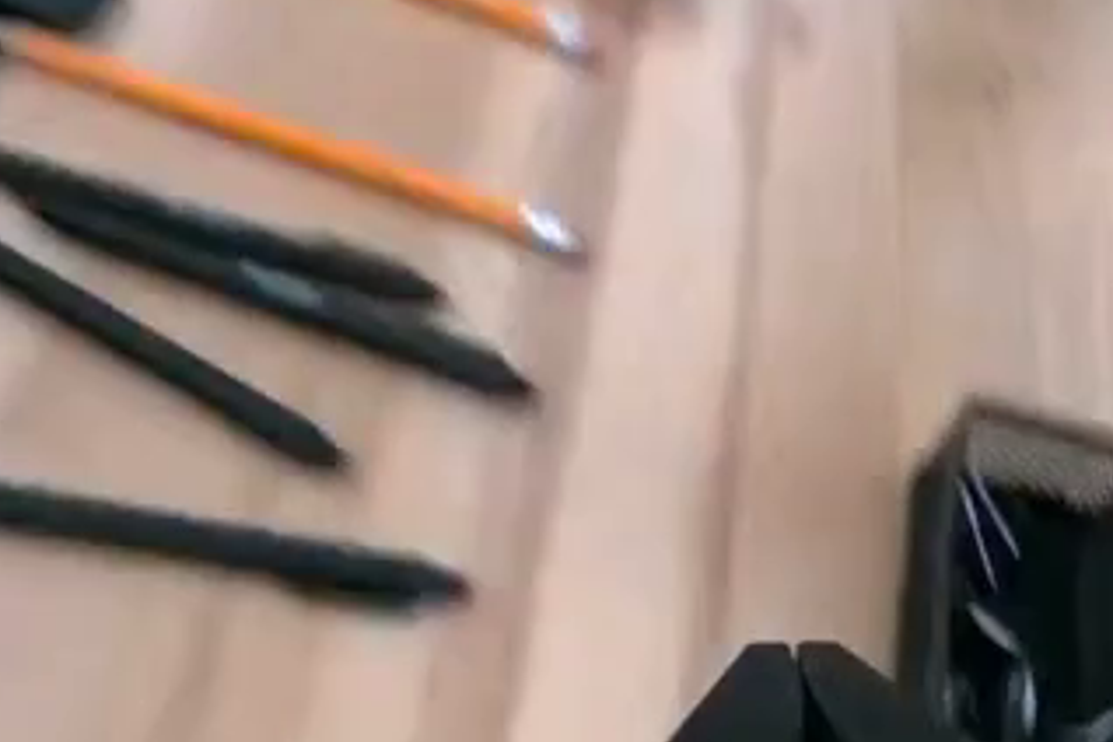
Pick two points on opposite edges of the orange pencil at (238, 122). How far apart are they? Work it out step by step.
True size ≈ 17.4 cm
Edge pixels: (4, 39), (578, 243)
Size in pixels = √((578 − 4)² + (243 − 39)²) = 609 px
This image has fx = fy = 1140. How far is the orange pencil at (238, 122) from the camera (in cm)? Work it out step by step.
Distance = focal length × true size / size in pixels = 1140 × 17.4 / 609 = 32.6 cm
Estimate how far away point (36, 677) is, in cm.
24.4
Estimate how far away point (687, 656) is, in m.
0.281
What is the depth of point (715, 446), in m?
0.314
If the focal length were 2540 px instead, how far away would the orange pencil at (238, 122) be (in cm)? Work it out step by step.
Distance = focal length × true size / size in pixels = 2540 × 17.4 / 609 = 72.6 cm
